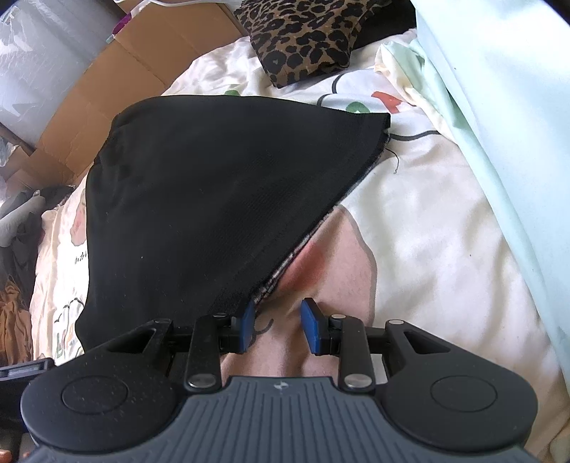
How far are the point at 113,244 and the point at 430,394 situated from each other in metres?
0.343

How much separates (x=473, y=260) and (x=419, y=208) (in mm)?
48

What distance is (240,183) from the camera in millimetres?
219

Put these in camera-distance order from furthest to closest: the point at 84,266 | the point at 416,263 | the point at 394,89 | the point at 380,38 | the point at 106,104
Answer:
the point at 106,104 > the point at 84,266 > the point at 380,38 > the point at 394,89 > the point at 416,263

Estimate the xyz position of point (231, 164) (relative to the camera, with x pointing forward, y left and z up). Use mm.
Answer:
(233, 46, 71)

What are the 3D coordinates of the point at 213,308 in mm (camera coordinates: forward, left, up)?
(167, 45, -44)

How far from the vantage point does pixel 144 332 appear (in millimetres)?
79

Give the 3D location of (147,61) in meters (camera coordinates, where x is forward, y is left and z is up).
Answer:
(0.454, 0.315, 0.425)

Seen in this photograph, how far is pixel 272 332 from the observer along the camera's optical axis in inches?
6.36

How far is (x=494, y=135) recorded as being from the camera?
0.091m

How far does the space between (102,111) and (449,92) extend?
0.783 metres

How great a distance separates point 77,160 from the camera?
0.667 m

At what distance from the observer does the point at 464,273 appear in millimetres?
120

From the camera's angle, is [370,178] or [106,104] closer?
[370,178]

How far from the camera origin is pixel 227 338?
89 millimetres

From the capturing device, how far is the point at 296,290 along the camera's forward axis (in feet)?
0.549

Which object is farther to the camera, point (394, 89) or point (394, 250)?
point (394, 89)

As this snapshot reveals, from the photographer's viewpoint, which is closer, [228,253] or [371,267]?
[371,267]

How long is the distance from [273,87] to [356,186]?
0.192 meters

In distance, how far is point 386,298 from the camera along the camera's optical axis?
0.139 m

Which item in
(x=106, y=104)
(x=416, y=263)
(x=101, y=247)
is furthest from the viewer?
(x=106, y=104)

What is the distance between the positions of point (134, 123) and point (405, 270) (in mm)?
487

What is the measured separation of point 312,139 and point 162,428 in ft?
0.688
